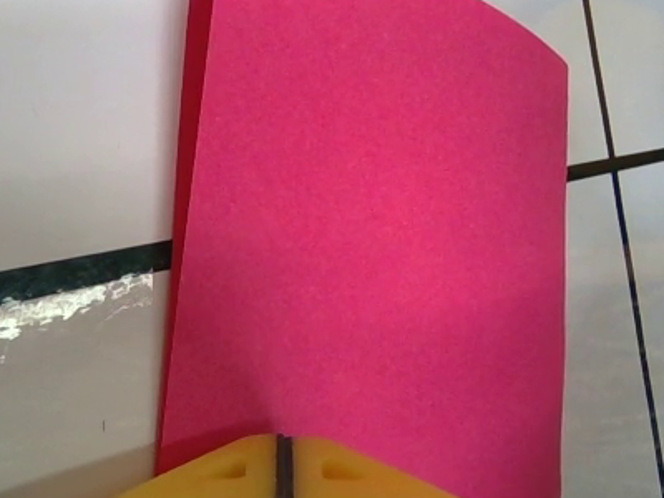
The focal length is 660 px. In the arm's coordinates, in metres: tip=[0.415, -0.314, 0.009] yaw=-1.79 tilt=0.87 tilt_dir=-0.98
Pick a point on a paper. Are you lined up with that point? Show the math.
Paper: pixel (377, 196)
Spot straight below the gripper: (262, 464)
Offset right in the image: about 0.024 m
Offset up in the image: about 0.042 m
Image right, in the arm's axes = (cos(yaw), sin(yaw)) = (cos(-1.79), sin(-1.79)) = (-0.217, -0.976)
Image up, in the arm's axes = (-sin(yaw), cos(yaw)) = (0.976, -0.217)
Move = offset right * image right + offset up * image up = 0.024 * (-0.217, -0.976) + 0.042 * (0.976, -0.217) = (0.036, -0.033) m
Goal = tip + move = (0.415, -0.314) + (0.036, -0.033) = (0.451, -0.347) m
Distance to move = sqrt(0.036^2 + (-0.033)^2) = 0.049 m
Lined up (within 0.02 m)? 0.049 >= 0.02, so no
